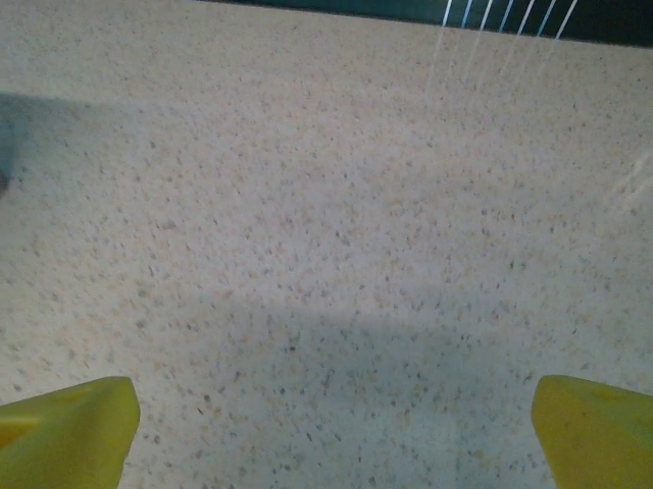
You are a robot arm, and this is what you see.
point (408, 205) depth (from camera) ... 248mm
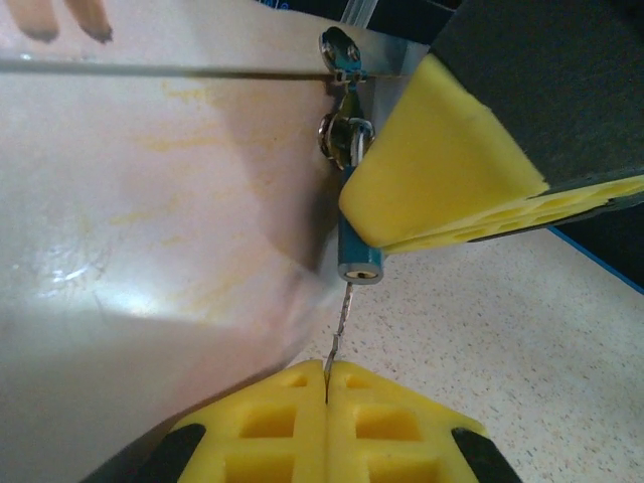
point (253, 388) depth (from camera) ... 76mm
